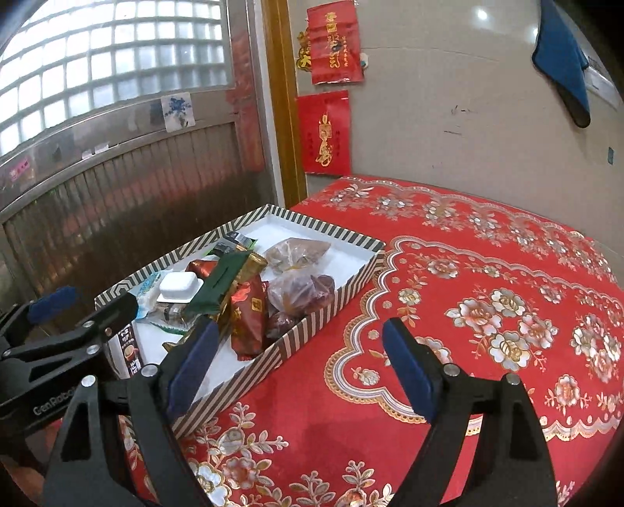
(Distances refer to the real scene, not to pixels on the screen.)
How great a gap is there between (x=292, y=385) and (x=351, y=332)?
79 millimetres

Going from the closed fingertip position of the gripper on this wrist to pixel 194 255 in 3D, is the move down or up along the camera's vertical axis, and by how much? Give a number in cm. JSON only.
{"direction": "up", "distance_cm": 3.6}

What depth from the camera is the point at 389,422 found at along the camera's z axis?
0.143m

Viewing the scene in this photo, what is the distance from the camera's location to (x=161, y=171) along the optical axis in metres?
0.432

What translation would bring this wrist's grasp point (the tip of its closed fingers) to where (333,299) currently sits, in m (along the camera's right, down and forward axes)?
(0.029, 0.003, 0.085)

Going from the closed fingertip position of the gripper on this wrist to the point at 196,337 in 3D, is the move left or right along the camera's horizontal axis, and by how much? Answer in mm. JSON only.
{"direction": "left", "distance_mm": 45}

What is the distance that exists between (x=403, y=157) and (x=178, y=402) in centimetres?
68.9

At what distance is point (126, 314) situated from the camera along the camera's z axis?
0.120 m

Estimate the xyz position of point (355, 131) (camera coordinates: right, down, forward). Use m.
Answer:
(0.161, -0.357, 0.614)

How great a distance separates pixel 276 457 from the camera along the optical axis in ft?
0.426

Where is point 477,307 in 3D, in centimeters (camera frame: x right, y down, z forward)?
(20.9, 6.1, 22.1)

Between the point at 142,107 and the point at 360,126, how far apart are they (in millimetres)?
558

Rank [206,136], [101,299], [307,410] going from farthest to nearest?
[206,136] → [101,299] → [307,410]

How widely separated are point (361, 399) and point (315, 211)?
0.364m

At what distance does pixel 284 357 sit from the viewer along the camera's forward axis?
0.197 m

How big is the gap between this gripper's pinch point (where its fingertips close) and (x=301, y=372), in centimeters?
9.2

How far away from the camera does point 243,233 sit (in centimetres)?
39.5

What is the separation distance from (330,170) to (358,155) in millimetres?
100

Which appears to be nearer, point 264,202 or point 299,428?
point 299,428

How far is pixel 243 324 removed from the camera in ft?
0.605

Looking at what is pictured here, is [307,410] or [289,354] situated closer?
[307,410]

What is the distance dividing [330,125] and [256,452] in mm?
741

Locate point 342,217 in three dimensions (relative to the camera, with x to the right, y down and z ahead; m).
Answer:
(0.079, -0.070, 0.434)

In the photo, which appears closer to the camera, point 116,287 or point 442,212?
point 116,287

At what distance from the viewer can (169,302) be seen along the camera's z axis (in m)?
0.242

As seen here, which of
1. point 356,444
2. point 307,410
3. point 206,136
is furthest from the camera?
point 206,136

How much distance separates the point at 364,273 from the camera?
25.8 cm
